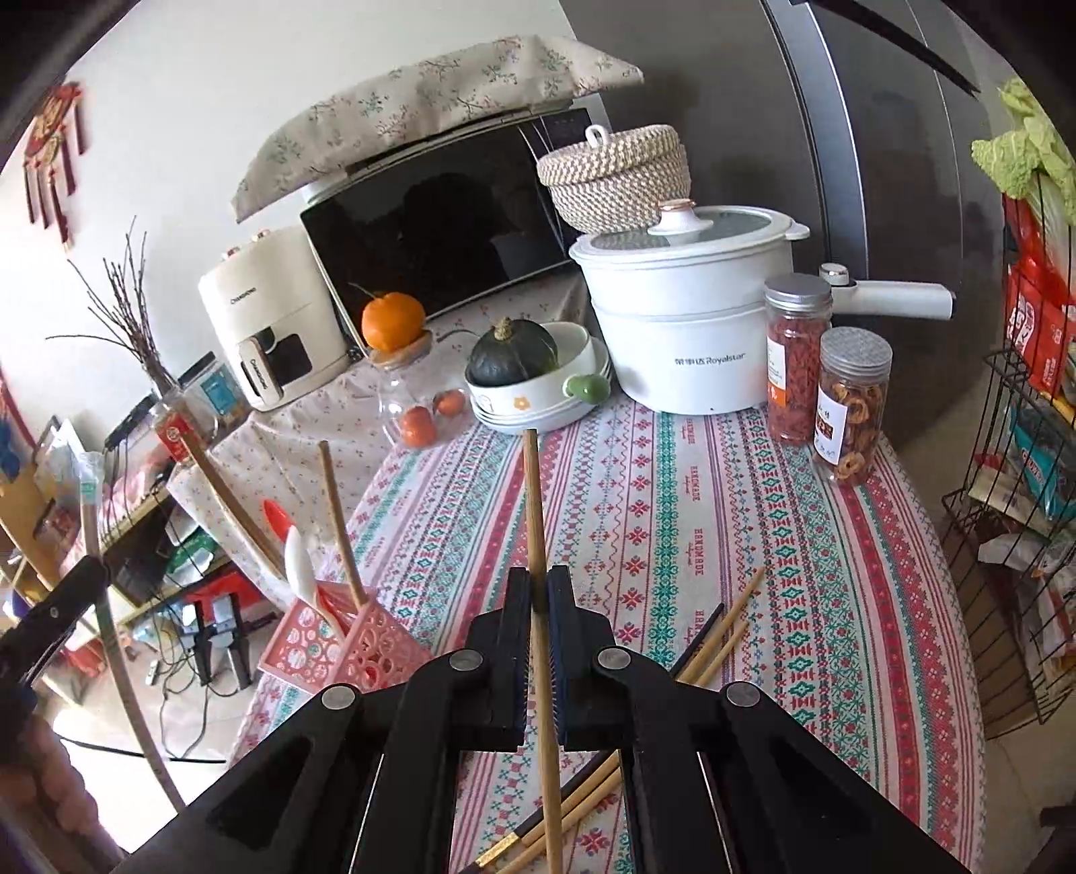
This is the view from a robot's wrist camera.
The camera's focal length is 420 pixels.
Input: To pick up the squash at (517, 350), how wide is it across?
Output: ~0.095m
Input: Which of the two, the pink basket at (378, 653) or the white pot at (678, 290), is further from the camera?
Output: the white pot
